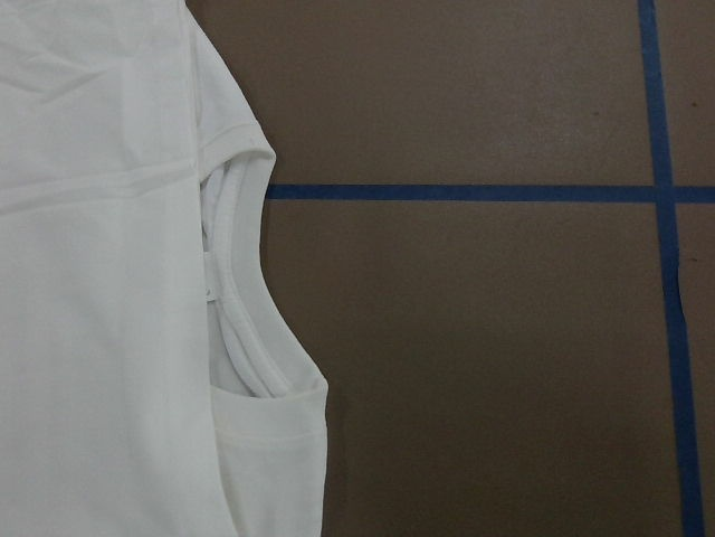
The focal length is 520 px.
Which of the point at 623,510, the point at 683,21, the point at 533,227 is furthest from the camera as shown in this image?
the point at 683,21

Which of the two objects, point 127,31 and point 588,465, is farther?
point 127,31

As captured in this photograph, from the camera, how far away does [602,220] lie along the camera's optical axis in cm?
28.8

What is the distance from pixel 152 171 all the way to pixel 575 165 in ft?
0.858

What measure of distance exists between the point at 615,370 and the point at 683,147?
0.136m

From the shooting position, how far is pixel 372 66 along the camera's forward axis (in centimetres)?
33.6

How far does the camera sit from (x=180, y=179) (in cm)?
32.9

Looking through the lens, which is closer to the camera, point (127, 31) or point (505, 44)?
point (505, 44)

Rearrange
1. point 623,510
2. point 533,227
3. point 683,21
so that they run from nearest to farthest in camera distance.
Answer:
point 623,510
point 533,227
point 683,21

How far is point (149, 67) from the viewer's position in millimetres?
360

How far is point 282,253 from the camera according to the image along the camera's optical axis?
30.8 centimetres

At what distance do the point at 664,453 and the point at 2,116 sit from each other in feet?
1.518

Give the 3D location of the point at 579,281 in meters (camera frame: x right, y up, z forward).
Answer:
(0.119, -0.008, 0.280)

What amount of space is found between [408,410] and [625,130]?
0.204 metres

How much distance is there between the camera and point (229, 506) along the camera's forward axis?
26.7cm

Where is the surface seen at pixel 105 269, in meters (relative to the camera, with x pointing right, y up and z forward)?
(-0.157, -0.001, 0.320)

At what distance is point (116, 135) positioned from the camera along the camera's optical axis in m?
0.348

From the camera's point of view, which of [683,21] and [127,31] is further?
[127,31]

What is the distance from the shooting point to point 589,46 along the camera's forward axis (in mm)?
319

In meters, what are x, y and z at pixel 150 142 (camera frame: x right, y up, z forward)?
(-0.138, 0.082, 0.342)

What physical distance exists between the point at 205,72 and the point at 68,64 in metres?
0.107

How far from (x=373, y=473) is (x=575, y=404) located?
10.9 cm

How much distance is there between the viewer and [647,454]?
0.828ft
